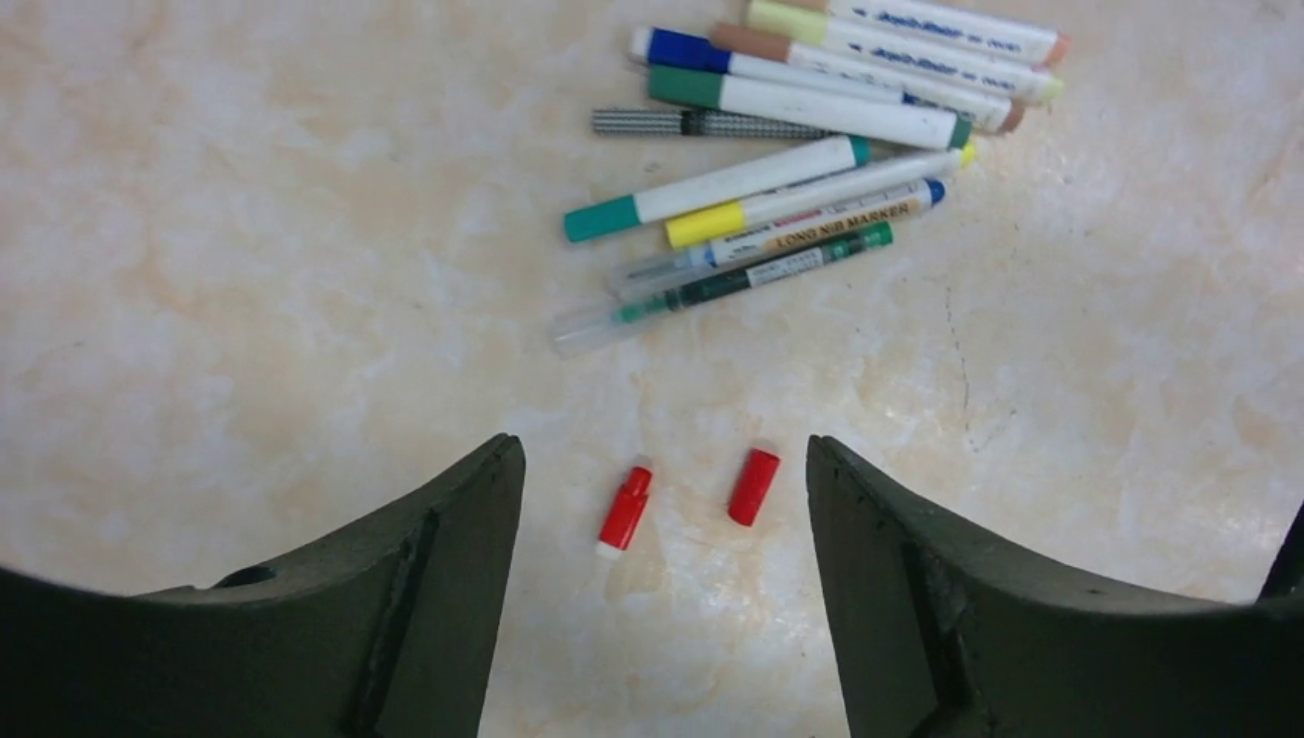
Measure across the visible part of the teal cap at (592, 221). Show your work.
True size: about 2.9 cm
Edge pixels: (564, 229), (635, 210)
Size in the image = sqrt((635 - 564)^2 + (229 - 210)^2) = 73 px
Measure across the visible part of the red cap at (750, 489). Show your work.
True size: about 3.1 cm
Edge pixels: (737, 521), (767, 452)
Size in the image = sqrt((767 - 737)^2 + (521 - 452)^2) = 75 px
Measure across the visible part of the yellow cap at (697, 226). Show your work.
True size: about 3.1 cm
Edge pixels: (667, 236), (744, 213)
Size in the image = sqrt((744 - 667)^2 + (236 - 213)^2) = 80 px
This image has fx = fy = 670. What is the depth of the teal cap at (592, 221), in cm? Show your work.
Depth = focal length * true size / size in the image = 670 * 2.9 / 73 = 26.6 cm
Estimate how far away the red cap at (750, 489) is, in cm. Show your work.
Depth = focal length * true size / size in the image = 670 * 3.1 / 75 = 27.7 cm
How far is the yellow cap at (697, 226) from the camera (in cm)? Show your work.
Depth = focal length * true size / size in the image = 670 * 3.1 / 80 = 26.0 cm
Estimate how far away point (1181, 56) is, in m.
0.253
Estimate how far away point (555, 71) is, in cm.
27.2
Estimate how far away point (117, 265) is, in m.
0.294
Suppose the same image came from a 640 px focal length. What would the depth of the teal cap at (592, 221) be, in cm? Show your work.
Depth = focal length * true size / size in the image = 640 * 2.9 / 73 = 25.4 cm
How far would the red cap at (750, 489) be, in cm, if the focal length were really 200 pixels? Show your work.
Depth = focal length * true size / size in the image = 200 * 3.1 / 75 = 8.3 cm
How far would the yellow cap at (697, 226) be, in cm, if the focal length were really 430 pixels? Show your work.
Depth = focal length * true size / size in the image = 430 * 3.1 / 80 = 16.7 cm
